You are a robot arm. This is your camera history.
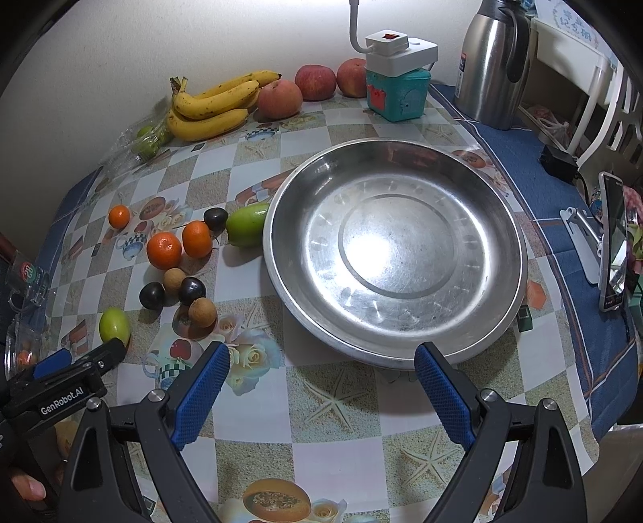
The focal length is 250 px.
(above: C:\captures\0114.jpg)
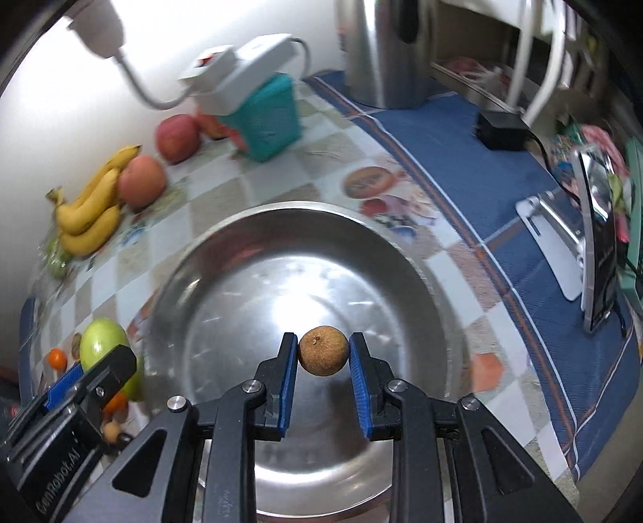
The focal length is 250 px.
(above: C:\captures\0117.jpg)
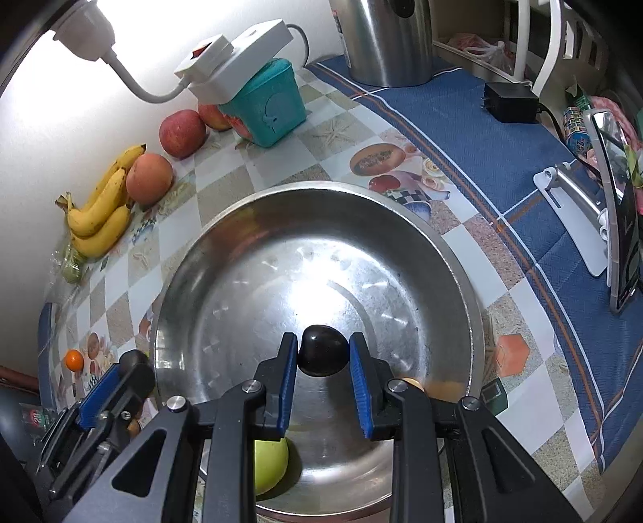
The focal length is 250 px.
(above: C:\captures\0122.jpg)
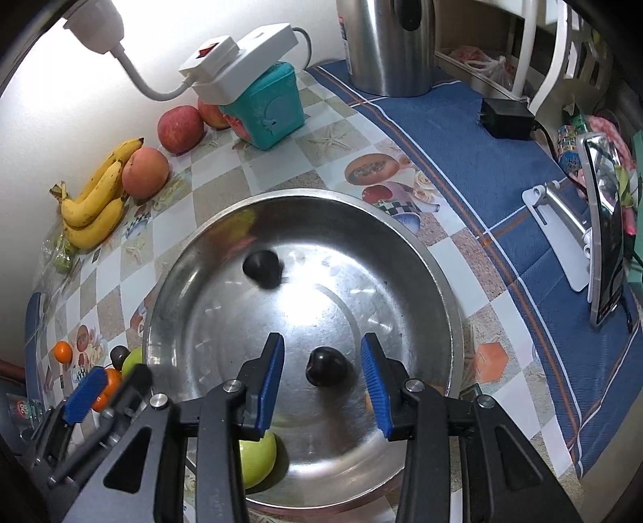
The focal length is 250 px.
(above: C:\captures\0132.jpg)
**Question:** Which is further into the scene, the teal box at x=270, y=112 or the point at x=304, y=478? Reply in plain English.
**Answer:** Between the teal box at x=270, y=112 and the point at x=304, y=478, the more distant from the lens is the teal box at x=270, y=112.

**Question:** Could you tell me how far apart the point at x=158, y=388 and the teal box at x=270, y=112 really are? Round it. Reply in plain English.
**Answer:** The teal box at x=270, y=112 lies at a distance from the point at x=158, y=388 of about 0.28 meters.

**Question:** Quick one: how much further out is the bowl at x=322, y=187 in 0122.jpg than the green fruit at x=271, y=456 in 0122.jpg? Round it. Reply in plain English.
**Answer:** The extra depth of the bowl at x=322, y=187 in 0122.jpg over the green fruit at x=271, y=456 in 0122.jpg is 0.05 meters.

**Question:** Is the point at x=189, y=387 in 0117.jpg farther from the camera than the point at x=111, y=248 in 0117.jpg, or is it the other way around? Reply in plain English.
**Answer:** Of the point at x=189, y=387 in 0117.jpg and the point at x=111, y=248 in 0117.jpg, the more remote from the camera is the point at x=111, y=248 in 0117.jpg.

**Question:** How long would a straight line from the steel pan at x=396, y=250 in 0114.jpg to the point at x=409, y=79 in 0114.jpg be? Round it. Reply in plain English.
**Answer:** The point at x=409, y=79 in 0114.jpg lies at a distance from the steel pan at x=396, y=250 in 0114.jpg of about 0.24 meters.

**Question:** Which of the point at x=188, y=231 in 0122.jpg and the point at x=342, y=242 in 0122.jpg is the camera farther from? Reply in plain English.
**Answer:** Of the two, the point at x=188, y=231 in 0122.jpg and the point at x=342, y=242 in 0122.jpg, the farther is the point at x=188, y=231 in 0122.jpg.

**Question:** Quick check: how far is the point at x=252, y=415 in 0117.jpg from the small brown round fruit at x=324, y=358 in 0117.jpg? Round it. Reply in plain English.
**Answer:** The 3D distance between the point at x=252, y=415 in 0117.jpg and the small brown round fruit at x=324, y=358 in 0117.jpg comes to 0.05 meters.

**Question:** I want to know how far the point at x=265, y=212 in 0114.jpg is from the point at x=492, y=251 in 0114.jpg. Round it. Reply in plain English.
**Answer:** The 3D distance between the point at x=265, y=212 in 0114.jpg and the point at x=492, y=251 in 0114.jpg comes to 0.22 meters.

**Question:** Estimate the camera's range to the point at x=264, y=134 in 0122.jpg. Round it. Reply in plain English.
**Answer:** The point at x=264, y=134 in 0122.jpg is at a depth of 0.23 meters.

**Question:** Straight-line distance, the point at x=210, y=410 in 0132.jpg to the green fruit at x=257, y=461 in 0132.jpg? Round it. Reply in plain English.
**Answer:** Taking depth into account, the point at x=210, y=410 in 0132.jpg and the green fruit at x=257, y=461 in 0132.jpg are 0.09 meters apart.

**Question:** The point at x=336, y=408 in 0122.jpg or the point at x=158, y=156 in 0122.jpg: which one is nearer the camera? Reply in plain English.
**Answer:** The nearer to the camera, of the point at x=336, y=408 in 0122.jpg and the point at x=158, y=156 in 0122.jpg, is the point at x=336, y=408 in 0122.jpg.

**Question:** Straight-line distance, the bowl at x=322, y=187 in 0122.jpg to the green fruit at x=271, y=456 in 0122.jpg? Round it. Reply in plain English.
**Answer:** Measured in 3D, the distance from the bowl at x=322, y=187 in 0122.jpg to the green fruit at x=271, y=456 in 0122.jpg is 0.18 meters.

